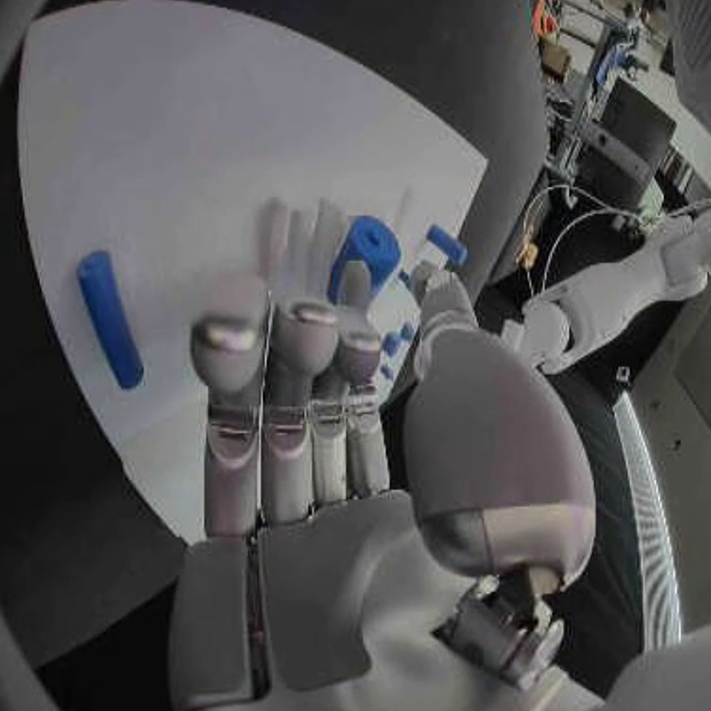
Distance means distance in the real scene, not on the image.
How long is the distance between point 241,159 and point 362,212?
9.3 cm

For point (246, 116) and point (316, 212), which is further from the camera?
point (316, 212)

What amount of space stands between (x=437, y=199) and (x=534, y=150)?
353 mm

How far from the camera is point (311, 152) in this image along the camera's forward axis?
11.7 cm

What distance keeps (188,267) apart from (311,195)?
0.239 feet

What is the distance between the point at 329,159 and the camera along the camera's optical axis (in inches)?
5.01

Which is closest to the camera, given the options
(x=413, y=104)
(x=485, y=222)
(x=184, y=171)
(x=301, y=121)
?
(x=184, y=171)

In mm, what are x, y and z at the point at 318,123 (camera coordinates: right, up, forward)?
(-22, 95, 110)

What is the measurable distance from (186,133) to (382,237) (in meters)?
0.117

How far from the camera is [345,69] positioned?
98 millimetres

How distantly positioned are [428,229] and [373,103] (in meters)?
0.143

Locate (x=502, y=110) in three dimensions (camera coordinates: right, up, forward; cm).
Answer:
(16.1, 22.8, 20.7)

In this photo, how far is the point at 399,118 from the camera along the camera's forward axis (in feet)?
0.454

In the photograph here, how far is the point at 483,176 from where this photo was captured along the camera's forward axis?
27.2 cm

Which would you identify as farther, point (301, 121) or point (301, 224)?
point (301, 224)

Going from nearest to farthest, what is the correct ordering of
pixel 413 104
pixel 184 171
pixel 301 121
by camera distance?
pixel 184 171 → pixel 301 121 → pixel 413 104

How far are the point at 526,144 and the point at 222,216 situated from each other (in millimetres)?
470

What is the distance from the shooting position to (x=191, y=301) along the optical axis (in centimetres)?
11.9

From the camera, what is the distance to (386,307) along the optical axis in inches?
10.88

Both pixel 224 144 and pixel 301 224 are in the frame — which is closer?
pixel 224 144

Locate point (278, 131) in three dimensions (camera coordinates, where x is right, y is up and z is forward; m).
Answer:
(-0.038, 0.083, 0.100)

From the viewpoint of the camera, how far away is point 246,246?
0.408 feet

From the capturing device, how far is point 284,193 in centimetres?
12.2
